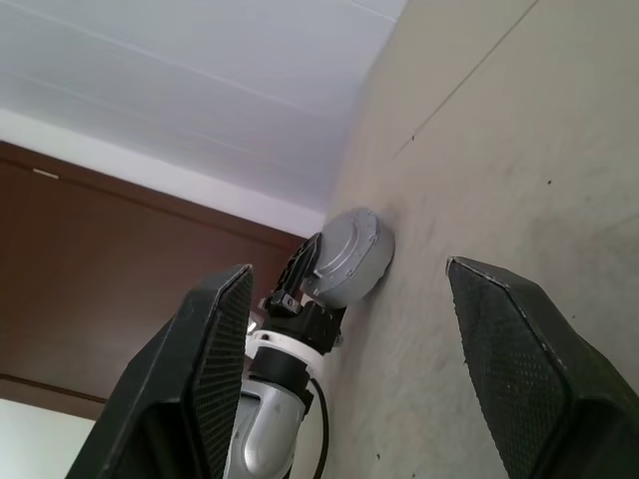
The surface at (616, 339) lies at roughly 4.3 inches from the camera.
The surface at (523, 341) lies at roughly 2.6 inches from the camera.
The surface at (406, 237) lies at roughly 12.5 inches from the camera.
The surface at (213, 376) lies at roughly 2.7 inches from the camera.
The surface at (560, 281) lies at roughly 5.5 inches from the camera.
The surface at (461, 312) lies at roughly 3.8 inches from the camera.
